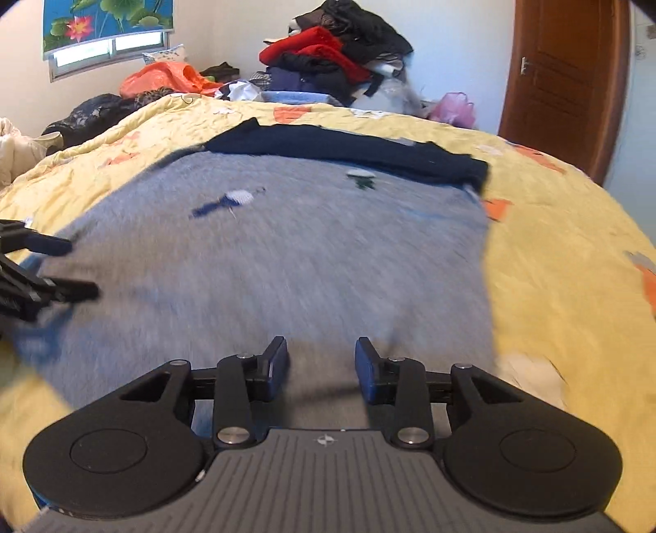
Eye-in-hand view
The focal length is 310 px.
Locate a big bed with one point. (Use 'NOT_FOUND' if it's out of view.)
column 574, row 246
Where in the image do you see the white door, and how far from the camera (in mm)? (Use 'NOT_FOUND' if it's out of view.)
NOT_FOUND
